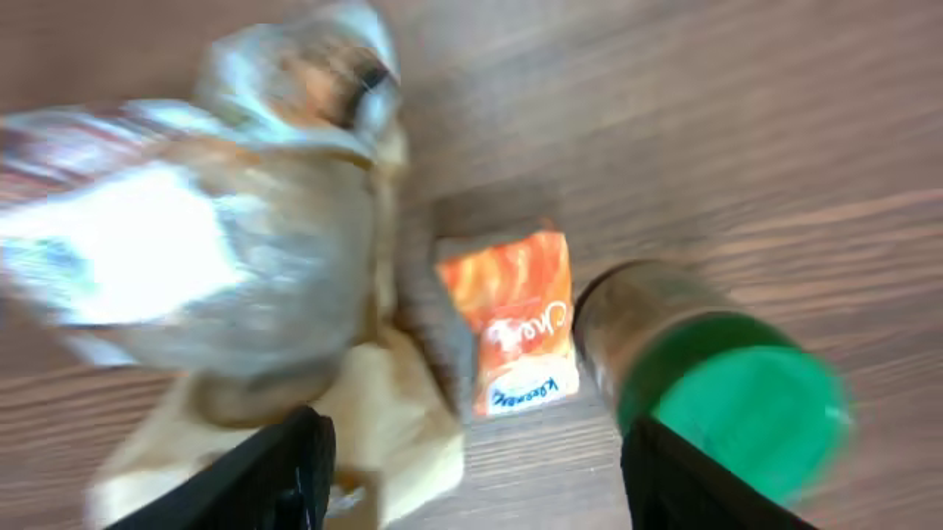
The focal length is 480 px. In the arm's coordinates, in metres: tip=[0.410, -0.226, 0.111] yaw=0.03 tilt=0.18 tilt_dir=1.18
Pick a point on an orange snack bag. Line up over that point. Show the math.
Orange snack bag: pixel (506, 280)
Going straight down, the gripper lands at: (453, 286)
Gap right in the image ≈ 0.020 m
Gap up in the image ≈ 0.002 m
Image right, in the arm's axes = (cos(yaw), sin(yaw)) = (cos(0.03), sin(0.03)) = (1.000, 0.030)
Image up, in the arm's axes = (-sin(yaw), cos(yaw)) = (-0.030, 1.000)
Move = gap right · image right + gap up · image up = 0.020 · (1.000, 0.030) + 0.002 · (-0.030, 1.000) = (0.020, 0.003) m
Goal = tip + move = (0.410, -0.226) + (0.020, 0.003) = (0.430, -0.223) m
Distance to move = √(0.020² + 0.003²) = 0.02022 m
Lined up to begin with (within 0.02 m)? 0.02022 ≥ 0.02, so no
